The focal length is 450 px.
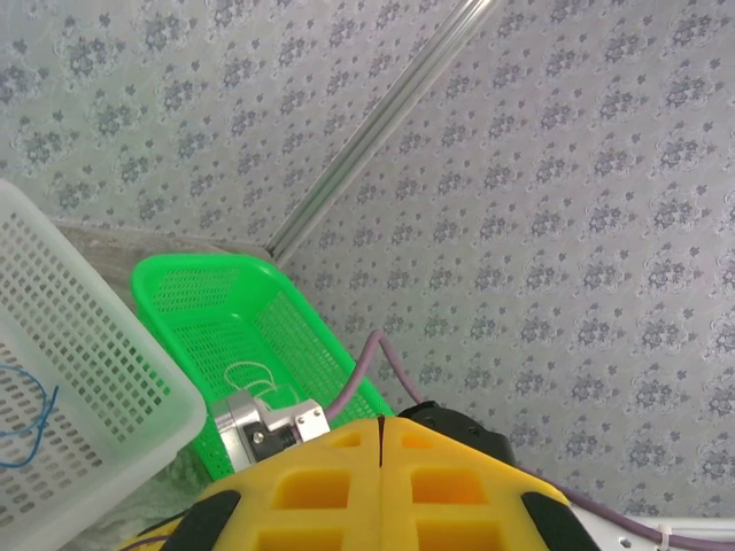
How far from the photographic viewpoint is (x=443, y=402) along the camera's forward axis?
0.804 m

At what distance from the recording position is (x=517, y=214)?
750mm

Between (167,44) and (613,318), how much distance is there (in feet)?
2.344

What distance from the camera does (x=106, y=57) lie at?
1.682 ft

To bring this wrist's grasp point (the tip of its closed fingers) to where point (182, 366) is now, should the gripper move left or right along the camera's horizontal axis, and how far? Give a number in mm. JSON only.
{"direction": "left", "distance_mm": 194}

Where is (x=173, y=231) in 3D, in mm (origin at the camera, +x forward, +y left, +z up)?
(784, 348, 78)

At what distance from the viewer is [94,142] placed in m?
0.580

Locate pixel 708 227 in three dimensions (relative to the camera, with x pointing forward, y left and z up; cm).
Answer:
(61.5, -46.2, 6.7)

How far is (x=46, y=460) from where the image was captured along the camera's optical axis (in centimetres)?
39.4

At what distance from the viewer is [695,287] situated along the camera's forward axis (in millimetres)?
621

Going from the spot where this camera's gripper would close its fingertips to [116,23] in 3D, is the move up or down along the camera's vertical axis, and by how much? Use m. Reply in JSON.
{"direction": "up", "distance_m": 0.315}

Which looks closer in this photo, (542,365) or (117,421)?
(117,421)

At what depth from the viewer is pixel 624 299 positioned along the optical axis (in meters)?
0.666

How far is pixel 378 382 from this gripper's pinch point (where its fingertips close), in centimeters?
80.0

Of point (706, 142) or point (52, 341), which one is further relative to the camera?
point (706, 142)

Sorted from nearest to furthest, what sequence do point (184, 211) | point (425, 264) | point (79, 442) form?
point (79, 442)
point (184, 211)
point (425, 264)

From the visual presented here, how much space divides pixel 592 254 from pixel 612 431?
26.7cm

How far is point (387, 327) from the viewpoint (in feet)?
2.852

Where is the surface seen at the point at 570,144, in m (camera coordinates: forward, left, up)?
(0.710, -0.312, 0.209)

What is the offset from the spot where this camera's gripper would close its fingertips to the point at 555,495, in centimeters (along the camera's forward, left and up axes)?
(-3.0, -2.4, 0.4)

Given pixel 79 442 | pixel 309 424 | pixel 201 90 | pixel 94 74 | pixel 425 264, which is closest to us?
pixel 309 424

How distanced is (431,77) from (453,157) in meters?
0.159

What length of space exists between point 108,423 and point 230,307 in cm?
27.8

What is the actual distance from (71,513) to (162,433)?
119mm

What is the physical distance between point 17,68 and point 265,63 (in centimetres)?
29.4

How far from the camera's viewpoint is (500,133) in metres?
0.768
